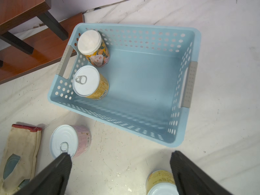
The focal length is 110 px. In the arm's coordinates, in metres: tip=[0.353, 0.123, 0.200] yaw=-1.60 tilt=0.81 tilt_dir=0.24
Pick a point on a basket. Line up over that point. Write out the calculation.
Basket: at (191, 50)
Going straight down, the gripper lands at: (140, 141)
Error right in the picture ≈ 0.111 m
Error up in the picture ≈ 0.159 m
Picture right, in the arm's axes = (cos(yaw), sin(yaw)) = (cos(-1.60), sin(-1.60)) = (-0.029, -1.000)
Picture up, in the arm's axes = (-sin(yaw), cos(yaw)) = (1.000, -0.029)
Move = error right × picture right + error up × picture up = 0.111 × (-0.029, -1.000) + 0.159 × (1.000, -0.029) = (0.156, -0.116) m
Goal = tip + move = (0.353, 0.123) + (0.156, -0.116) = (0.509, 0.007) m
Distance to move = √(0.156² + (-0.116)²) = 0.194 m
Lined up before moving (within 0.02 m)? 0.194 ≥ 0.02, so no
